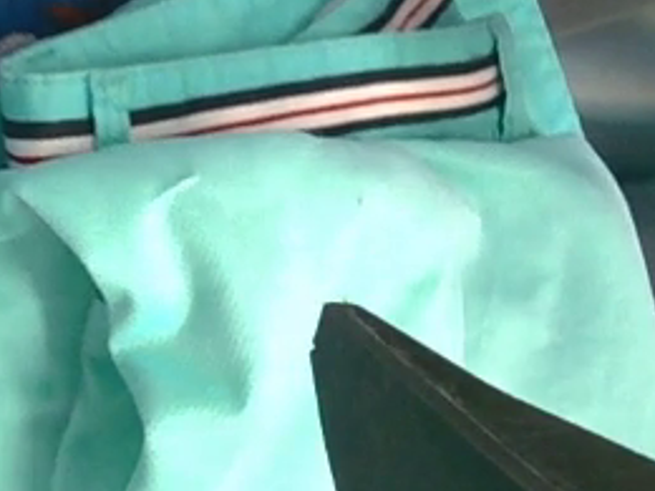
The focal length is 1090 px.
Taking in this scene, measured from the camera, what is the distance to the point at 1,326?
25.5 cm

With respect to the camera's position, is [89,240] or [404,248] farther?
[404,248]

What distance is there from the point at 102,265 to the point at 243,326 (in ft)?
0.118

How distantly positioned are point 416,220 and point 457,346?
0.039m

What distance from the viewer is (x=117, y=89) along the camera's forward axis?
0.273 m

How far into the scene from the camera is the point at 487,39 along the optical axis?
1.227 ft

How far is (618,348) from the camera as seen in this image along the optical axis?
1.243 ft

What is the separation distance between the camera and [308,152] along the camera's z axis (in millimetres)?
279

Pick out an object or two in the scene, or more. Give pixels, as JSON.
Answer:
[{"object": "teal cloth", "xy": [296, 326]}]

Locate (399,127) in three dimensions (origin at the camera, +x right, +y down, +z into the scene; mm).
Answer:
(21, -37, 354)

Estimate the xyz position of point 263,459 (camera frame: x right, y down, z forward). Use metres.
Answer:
(-0.016, 0.050, 0.260)

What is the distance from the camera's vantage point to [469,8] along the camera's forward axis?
1.313ft

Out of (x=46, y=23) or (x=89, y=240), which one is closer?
(x=89, y=240)

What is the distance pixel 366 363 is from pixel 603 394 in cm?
25.5

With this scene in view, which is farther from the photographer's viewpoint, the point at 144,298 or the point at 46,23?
the point at 46,23

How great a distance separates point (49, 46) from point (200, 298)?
85 millimetres

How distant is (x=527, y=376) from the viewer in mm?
355

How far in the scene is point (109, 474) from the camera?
0.260 metres
